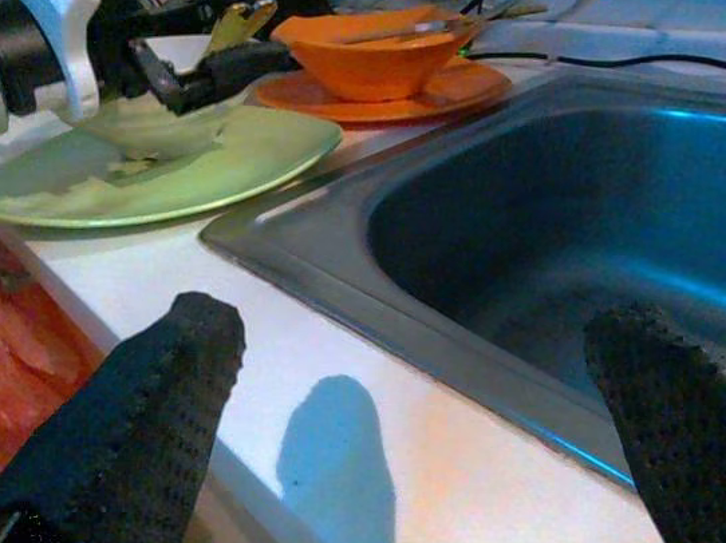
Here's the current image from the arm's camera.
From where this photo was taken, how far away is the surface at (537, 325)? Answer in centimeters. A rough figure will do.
45 centimeters.

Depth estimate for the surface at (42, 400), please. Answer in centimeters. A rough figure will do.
43 centimeters.

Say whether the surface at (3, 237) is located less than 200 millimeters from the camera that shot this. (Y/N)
N.

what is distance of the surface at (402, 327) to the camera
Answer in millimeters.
208 millimeters.

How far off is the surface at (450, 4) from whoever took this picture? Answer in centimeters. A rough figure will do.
61 centimeters.

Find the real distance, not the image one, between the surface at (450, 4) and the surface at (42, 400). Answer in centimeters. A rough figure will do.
57 centimeters.

